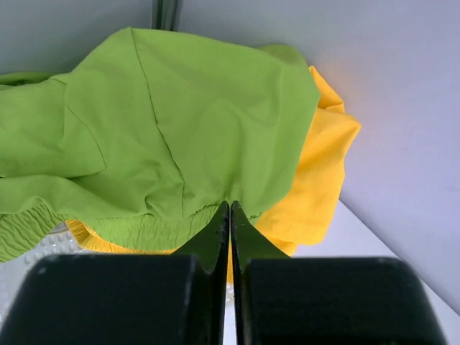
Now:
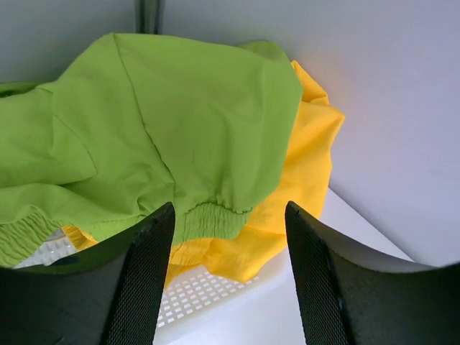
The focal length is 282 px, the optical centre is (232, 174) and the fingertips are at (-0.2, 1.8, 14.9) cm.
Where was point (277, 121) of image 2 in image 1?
[291, 126]
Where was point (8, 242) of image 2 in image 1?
[11, 233]
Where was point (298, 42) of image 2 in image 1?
[316, 46]
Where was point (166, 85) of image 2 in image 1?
[181, 83]
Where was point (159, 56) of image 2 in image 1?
[175, 53]
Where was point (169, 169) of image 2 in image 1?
[179, 168]
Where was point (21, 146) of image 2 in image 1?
[31, 137]
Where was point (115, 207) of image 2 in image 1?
[121, 204]
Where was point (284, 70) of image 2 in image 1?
[302, 75]
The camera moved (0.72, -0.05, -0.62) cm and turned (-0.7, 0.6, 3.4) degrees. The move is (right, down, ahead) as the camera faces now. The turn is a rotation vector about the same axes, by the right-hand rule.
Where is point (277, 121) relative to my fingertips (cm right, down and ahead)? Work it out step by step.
Match in image 1: (291, 126)
Lens distortion: small
With the camera's turn undone = (291, 126) rotated by (0.7, -0.6, -3.4) degrees = (285, 119)
Disparity in x = 285 - 277 = 8 px, too small to triangulate
Estimated depth: about 27.6 cm
Right of the camera = (x - centre x) * depth / focal length = (277 - 232) * 27.6 / 282 = 4.4 cm
Down from the camera = (y - centre y) * depth / focal length = (121 - 174) * 27.6 / 282 = -5.2 cm
From the fingertips = (right, down, depth) - fingertips = (4.4, -5.2, 27.6) - (-0.2, 1.8, 14.9) = (4.6, -7.0, 12.7) cm
Would closing now pinch that exact spot? no
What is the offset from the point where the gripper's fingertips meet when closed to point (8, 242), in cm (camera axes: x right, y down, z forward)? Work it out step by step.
Match in image 1: (11, 233)
Lens distortion: small
With the camera's turn undone = (11, 233) rotated by (0.7, -0.6, -3.4) degrees = (11, 243)
Disparity in x = 11 - 8 = 3 px, too small to triangulate
Estimated depth: about 26.3 cm
Right of the camera: about -21.1 cm
Down from the camera: about 6.4 cm
From the fingertips = (right, down, depth) - fingertips = (-21.1, 6.4, 26.3) - (-0.2, 1.8, 14.9) = (-20.9, 4.6, 11.4) cm
Would closing now pinch that exact spot? no
